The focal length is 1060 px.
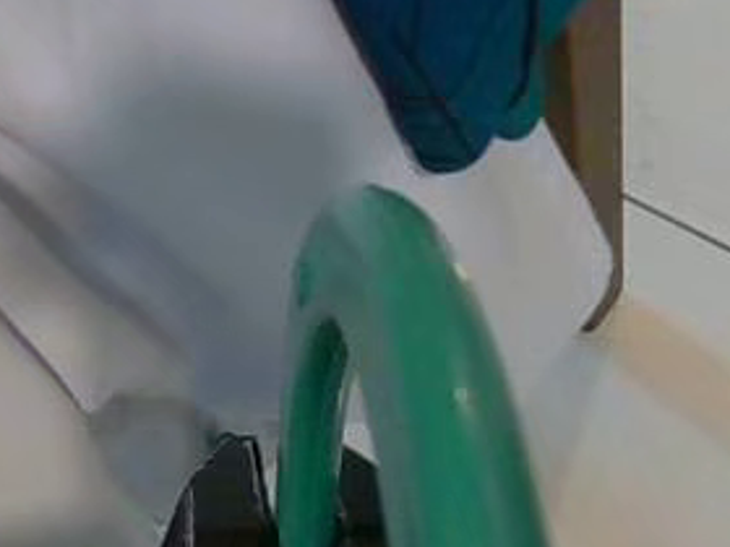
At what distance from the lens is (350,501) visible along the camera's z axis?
7.7 cm

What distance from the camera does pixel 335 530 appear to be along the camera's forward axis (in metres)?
0.08

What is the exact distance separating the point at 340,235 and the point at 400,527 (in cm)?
1.9

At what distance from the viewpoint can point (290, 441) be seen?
0.250ft

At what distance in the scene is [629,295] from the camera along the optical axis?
776 millimetres

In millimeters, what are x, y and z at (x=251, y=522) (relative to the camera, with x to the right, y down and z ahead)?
(-9, 19, 82)

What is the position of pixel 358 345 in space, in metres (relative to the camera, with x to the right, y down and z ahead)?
(0.000, 0.004, 0.062)

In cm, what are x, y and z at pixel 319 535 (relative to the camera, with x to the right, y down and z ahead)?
(-0.3, 1.9, 7.8)

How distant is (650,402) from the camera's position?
2.420 ft

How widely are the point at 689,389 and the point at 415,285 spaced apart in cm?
70.9

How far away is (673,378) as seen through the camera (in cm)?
74.0

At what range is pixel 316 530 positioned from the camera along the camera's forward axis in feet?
0.26

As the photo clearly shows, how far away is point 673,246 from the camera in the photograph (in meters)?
0.79

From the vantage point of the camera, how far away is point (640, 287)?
78.1 centimetres

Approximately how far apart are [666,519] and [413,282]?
0.69 metres
